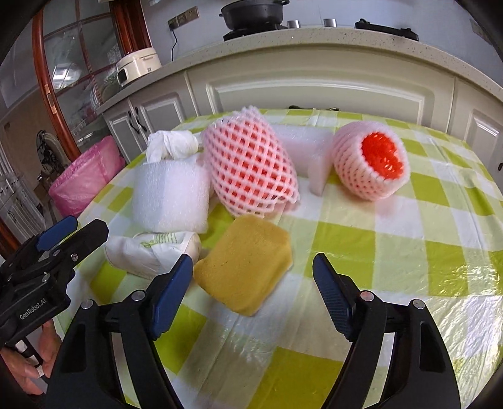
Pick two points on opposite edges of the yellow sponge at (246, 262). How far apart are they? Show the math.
Actual size: about 5.2 cm
Edge pixels: (218, 240), (276, 286)
Size in the image = sqrt((276 - 218)^2 + (286 - 240)^2) = 74 px
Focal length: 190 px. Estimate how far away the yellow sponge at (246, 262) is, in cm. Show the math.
Distance = focal length * actual size / size in the image = 190 * 5.2 / 74 = 13.4 cm
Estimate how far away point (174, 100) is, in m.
0.563
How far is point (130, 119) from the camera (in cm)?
70.9
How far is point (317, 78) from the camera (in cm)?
35.6
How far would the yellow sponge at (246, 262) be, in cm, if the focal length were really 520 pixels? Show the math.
Distance = focal length * actual size / size in the image = 520 * 5.2 / 74 = 36.5 cm
